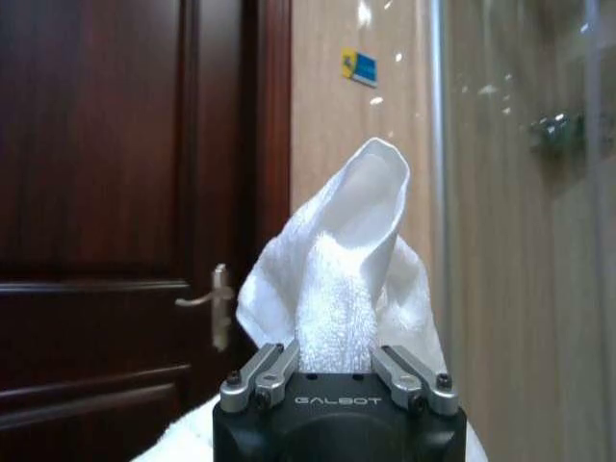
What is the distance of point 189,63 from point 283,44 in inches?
8.53

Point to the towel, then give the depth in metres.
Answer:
(345, 279), 0.194 metres

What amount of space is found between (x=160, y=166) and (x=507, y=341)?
121.8cm

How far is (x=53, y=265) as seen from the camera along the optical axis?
58.0 centimetres

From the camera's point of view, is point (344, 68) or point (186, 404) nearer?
point (186, 404)

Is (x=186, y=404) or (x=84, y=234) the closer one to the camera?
(x=84, y=234)

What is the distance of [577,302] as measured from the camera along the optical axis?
1.32 meters

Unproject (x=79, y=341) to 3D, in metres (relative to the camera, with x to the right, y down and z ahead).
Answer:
(-0.446, 0.153, 0.595)

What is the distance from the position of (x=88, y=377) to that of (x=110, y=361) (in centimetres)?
4.0

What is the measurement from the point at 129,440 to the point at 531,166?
1.54 metres

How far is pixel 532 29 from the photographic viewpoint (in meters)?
1.36

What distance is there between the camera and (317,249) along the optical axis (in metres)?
0.21

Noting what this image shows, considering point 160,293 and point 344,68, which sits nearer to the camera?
point 160,293

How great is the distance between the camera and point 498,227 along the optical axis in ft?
3.78

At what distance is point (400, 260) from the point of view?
0.24m

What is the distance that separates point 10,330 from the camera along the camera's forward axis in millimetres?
547

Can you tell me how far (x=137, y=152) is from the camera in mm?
655

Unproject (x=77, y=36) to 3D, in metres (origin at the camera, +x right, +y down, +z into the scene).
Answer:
(-0.460, -0.289, 0.611)
